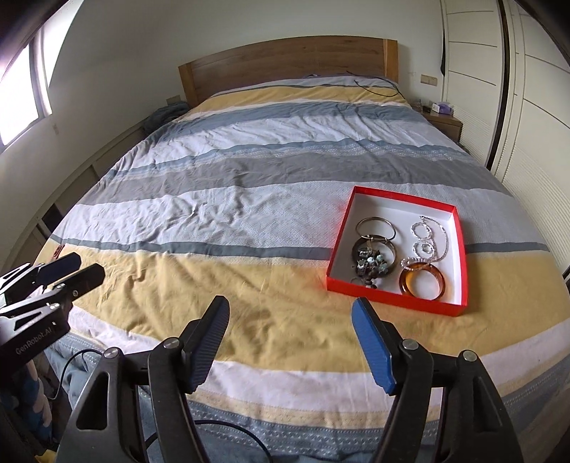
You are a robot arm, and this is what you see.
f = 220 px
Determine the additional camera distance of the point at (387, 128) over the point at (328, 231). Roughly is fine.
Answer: 38 cm
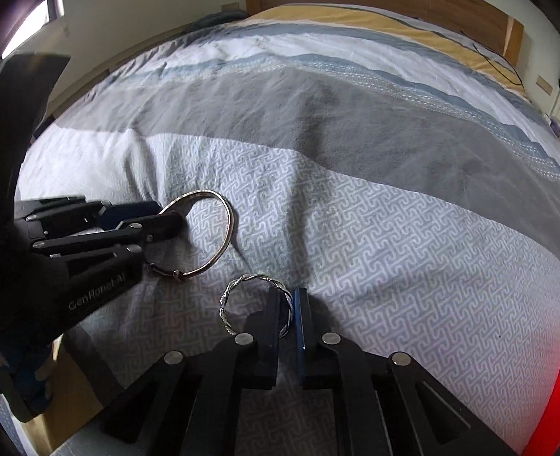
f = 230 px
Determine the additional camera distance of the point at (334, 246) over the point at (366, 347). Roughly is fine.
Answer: 3 cm
